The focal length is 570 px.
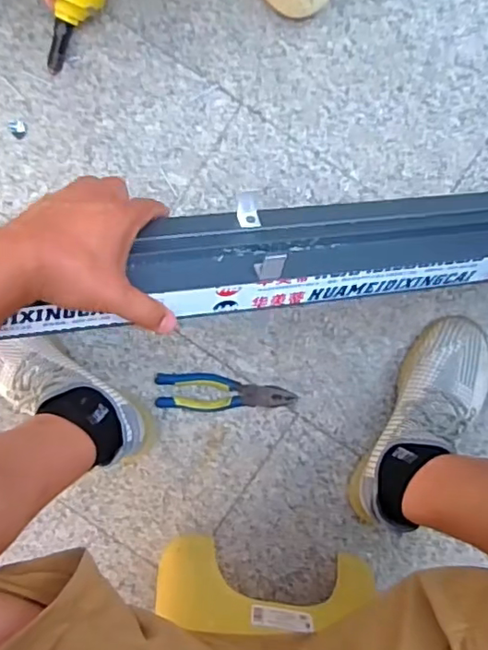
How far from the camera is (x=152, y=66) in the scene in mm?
806

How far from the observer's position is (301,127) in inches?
31.50

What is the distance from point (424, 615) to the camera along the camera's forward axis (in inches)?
15.89

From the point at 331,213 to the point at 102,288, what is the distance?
10.16 inches

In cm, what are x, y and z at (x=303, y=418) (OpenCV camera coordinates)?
(8.1, 13.3, 78.6)

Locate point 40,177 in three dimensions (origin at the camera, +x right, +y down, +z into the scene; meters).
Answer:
(-0.285, -0.200, 0.810)

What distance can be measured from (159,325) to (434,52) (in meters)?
0.570

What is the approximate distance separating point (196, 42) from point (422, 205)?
39.3cm

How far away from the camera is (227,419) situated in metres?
0.788

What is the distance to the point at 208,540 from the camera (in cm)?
73.8

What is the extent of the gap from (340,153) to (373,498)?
1.480 ft

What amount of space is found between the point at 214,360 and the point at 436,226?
34.0 centimetres

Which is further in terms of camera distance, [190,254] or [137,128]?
[137,128]

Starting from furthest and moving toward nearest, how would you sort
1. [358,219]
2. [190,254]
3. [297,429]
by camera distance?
[297,429]
[358,219]
[190,254]

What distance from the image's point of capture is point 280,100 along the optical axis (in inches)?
31.55

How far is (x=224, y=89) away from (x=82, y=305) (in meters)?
0.472

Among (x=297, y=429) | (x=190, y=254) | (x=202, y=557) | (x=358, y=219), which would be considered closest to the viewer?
(x=190, y=254)

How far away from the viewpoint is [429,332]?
0.765 m

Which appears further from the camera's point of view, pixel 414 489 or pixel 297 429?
pixel 297 429

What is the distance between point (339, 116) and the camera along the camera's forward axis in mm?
800

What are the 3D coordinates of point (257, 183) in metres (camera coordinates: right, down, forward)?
(0.016, -0.184, 0.800)

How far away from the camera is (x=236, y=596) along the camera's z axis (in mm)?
639

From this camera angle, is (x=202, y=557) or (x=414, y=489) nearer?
(x=414, y=489)
